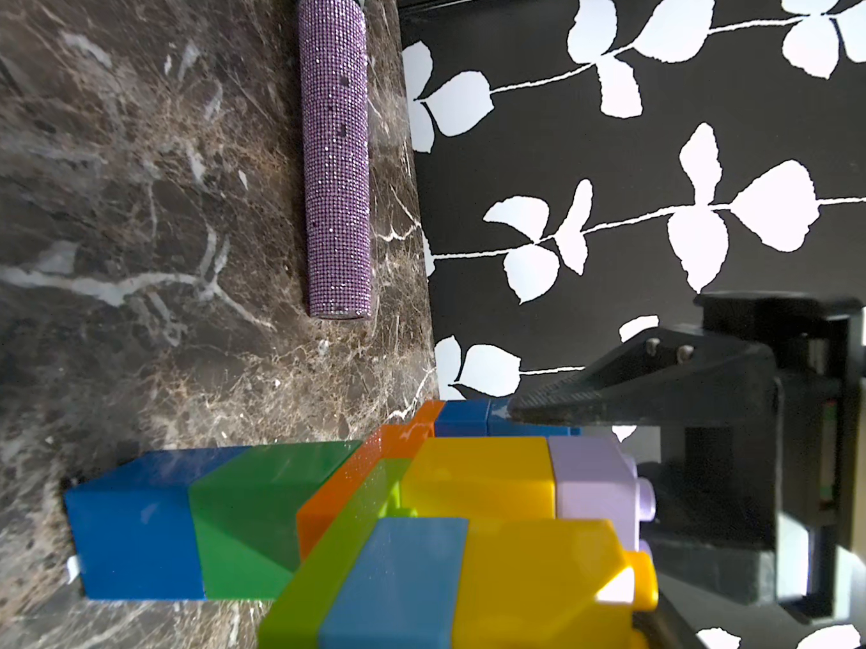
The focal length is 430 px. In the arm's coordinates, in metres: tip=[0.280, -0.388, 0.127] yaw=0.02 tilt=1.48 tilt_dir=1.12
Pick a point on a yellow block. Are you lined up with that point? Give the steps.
Yellow block: at (476, 478)
Going straight down, the gripper lands at: (39, 617)
Gap right in the image ≈ -0.006 m (measured parallel to the ground, though from here the point appears right of the landing spot)
Gap up in the image ≈ 0.024 m
Image right, in the arm's axes = (cos(yaw), sin(yaw)) = (cos(0.02), sin(0.02)) = (1.000, 0.020)
Image up, in the arm's axes = (-sin(yaw), cos(yaw)) = (-0.020, 1.000)
Move = gap right × image right + gap up × image up = -0.006 × (1.000, 0.020) + 0.024 × (-0.020, 1.000) = (-0.006, 0.024) m
Target = tip + move = (0.280, -0.388) + (-0.006, 0.024) = (0.274, -0.364) m
Length of the move = √((-0.006)² + 0.024²) = 0.025 m
Lined up (within 0.02 m)? 0.025 ≥ 0.02, so no
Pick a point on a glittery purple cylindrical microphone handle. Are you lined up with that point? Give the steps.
Glittery purple cylindrical microphone handle: at (332, 39)
Going straight down, the gripper lands at: (39, 617)
Gap right in the image ≈ -0.020 m (measured parallel to the ground, though from here the point appears right of the landing spot)
Gap up in the image ≈ 0.279 m
Image right, in the arm's axes = (cos(yaw), sin(yaw)) = (cos(0.02), sin(0.02)) = (1.000, 0.020)
Image up, in the arm's axes = (-sin(yaw), cos(yaw)) = (-0.020, 1.000)
Move = gap right × image right + gap up × image up = -0.020 × (1.000, 0.020) + 0.279 × (-0.020, 1.000) = (-0.026, 0.279) m
Target = tip + move = (0.280, -0.388) + (-0.026, 0.279) = (0.254, -0.109) m
Length of the move = √((-0.026)² + 0.279²) = 0.280 m
Lined up (within 0.02 m)? 0.280 ≥ 0.02, so no
